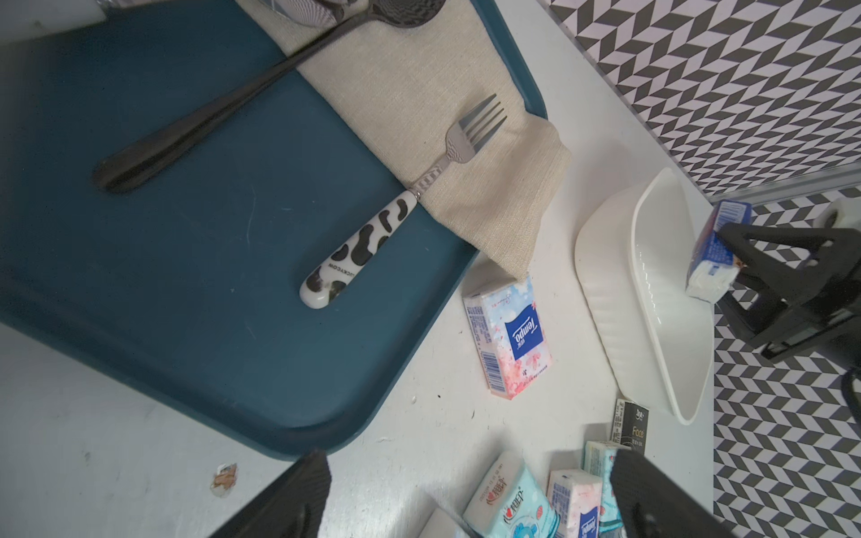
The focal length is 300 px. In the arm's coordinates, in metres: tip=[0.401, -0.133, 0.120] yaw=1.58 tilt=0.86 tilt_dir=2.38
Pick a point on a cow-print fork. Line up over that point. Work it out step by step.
Cow-print fork: pixel (372, 233)
Spot straight below the gripper: (343, 395)
Gap right in the image ≈ 0.007 m
Gap up in the image ≈ 0.083 m
Image right, in the arm's axes = (cos(yaw), sin(yaw)) = (cos(1.58), sin(1.58)) = (-0.009, 1.000)
Image up, in the arm's axes = (-sin(yaw), cos(yaw)) = (-1.000, -0.009)
Move = gap right × image right + gap up × image up = 0.007 × (-0.009, 1.000) + 0.083 × (-1.000, -0.009) = (-0.083, 0.006) m
Goal = tip + move = (0.401, -0.133) + (-0.083, 0.006) = (0.318, -0.127) m
Length of the move = √((-0.083)² + 0.006²) = 0.083 m
Lined up already (within 0.02 m)? 0.083 ≥ 0.02, so no
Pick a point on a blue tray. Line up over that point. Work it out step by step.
Blue tray: pixel (139, 279)
Spot straight below the gripper: (343, 395)
Gap right in the image ≈ -0.084 m
Gap up in the image ≈ 0.055 m
Image right, in the arm's axes = (cos(yaw), sin(yaw)) = (cos(1.58), sin(1.58)) = (-0.009, 1.000)
Image up, in the arm's axes = (-sin(yaw), cos(yaw)) = (-1.000, -0.009)
Move = gap right × image right + gap up × image up = -0.084 × (-0.009, 1.000) + 0.055 × (-1.000, -0.009) = (-0.054, -0.084) m
Goal = tip + move = (0.401, -0.133) + (-0.054, -0.084) = (0.347, -0.217) m
Length of the move = √((-0.054)² + (-0.084)²) = 0.100 m
Lined up already (within 0.02 m)? 0.100 ≥ 0.02, so no
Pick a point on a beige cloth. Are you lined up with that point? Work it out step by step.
Beige cloth: pixel (419, 93)
Spot straight below the gripper: (343, 395)
Gap right in the image ≈ 0.036 m
Gap up in the image ≈ 0.174 m
Image right, in the arm's axes = (cos(yaw), sin(yaw)) = (cos(1.58), sin(1.58)) = (-0.009, 1.000)
Image up, in the arm's axes = (-sin(yaw), cos(yaw)) = (-1.000, -0.009)
Move = gap right × image right + gap up × image up = 0.036 × (-0.009, 1.000) + 0.174 × (-1.000, -0.009) = (-0.174, 0.034) m
Goal = tip + move = (0.401, -0.133) + (-0.174, 0.034) = (0.227, -0.099) m
Length of the move = √((-0.174)² + 0.034²) = 0.177 m
Lined up (within 0.02 m)? 0.177 ≥ 0.02, so no
